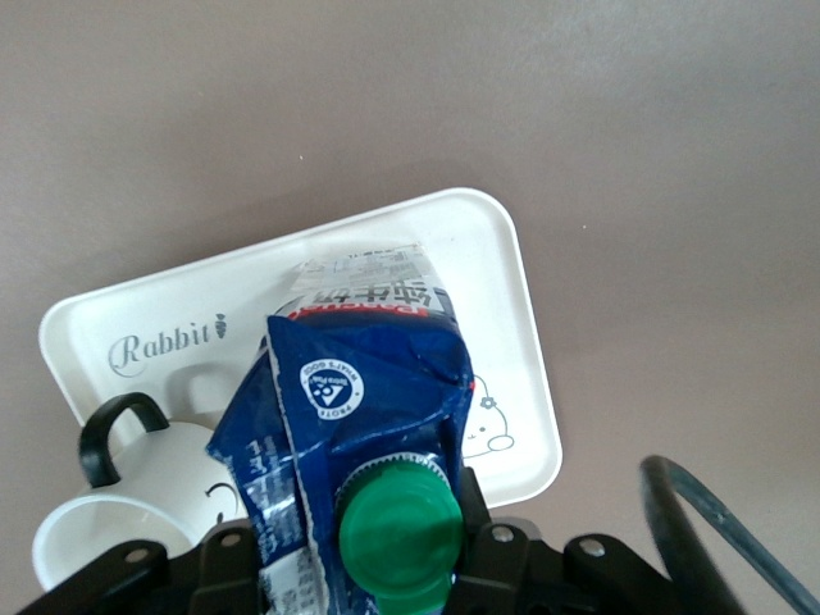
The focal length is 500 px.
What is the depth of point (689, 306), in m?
0.318
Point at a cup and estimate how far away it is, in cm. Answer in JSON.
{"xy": [163, 492], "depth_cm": 26.5}
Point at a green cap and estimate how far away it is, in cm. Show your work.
Location: (402, 525)
Edge pixels: (340, 538), (461, 538)
Apparent size = 461 - 340 = 121 px
True size ~ 2.9 cm
Distance from the camera = focal length * true size / apparent size = 500 * 2.9 / 121 = 12.0 cm
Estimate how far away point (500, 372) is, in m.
0.327
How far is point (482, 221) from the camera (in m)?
0.296
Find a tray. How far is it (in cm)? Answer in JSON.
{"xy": [174, 333], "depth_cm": 31.8}
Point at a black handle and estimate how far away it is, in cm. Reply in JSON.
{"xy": [95, 455], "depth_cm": 26.3}
